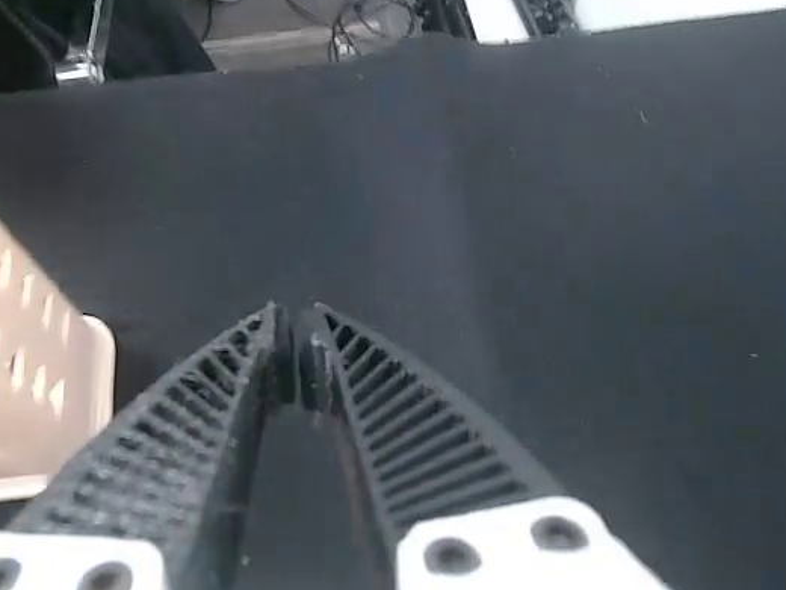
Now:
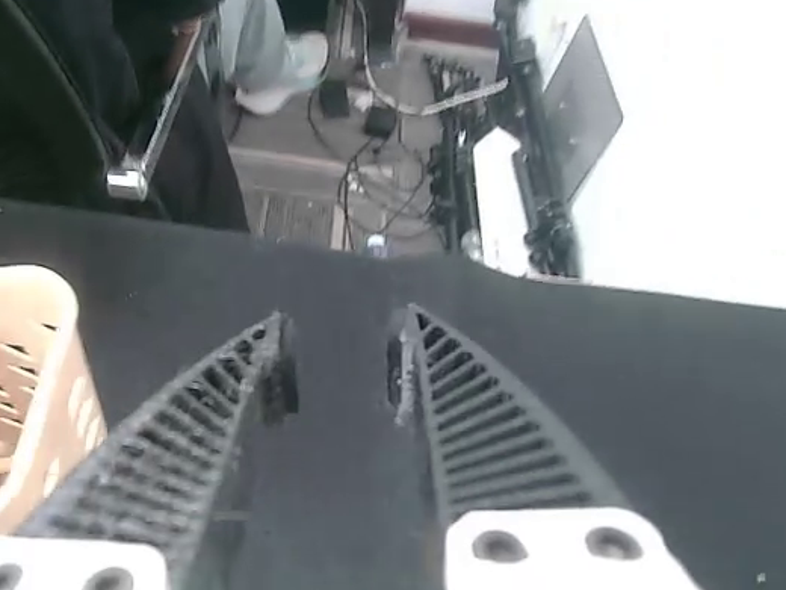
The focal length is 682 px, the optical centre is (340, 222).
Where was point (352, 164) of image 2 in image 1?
[337, 26]
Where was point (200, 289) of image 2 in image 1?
[164, 152]
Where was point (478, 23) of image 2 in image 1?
out of view
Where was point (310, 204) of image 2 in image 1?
hidden
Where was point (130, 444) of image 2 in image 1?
on the gripper
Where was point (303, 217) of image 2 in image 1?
hidden
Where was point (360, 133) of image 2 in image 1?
out of view
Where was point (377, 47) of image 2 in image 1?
out of view
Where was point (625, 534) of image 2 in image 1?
on the gripper
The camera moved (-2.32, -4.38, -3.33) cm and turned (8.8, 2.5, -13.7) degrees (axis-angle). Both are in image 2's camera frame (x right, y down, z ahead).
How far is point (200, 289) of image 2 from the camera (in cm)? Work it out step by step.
Same point in image 1: (164, 152)
Lens distortion: small
With the camera's turn undone = (164, 152) rotated by (-8.8, -2.5, 13.7) degrees = (143, 212)
Disparity in y = 212 - 289 = -77 px
Pixels from centre = 212 - 222 = -10 px
Depth = (focal length * move down - pixels from centre * move ahead) / disparity = (682 * (-4.38) - (-10) * (-3.33)) / (-77) = (-2987.16 - 33.3) / (-77) = -3020.46 / (-77) = 39.2 cm
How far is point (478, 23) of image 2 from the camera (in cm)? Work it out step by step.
Same point in image 1: out of view, so can't triangulate
Depth by eye ≈ 127.9 cm
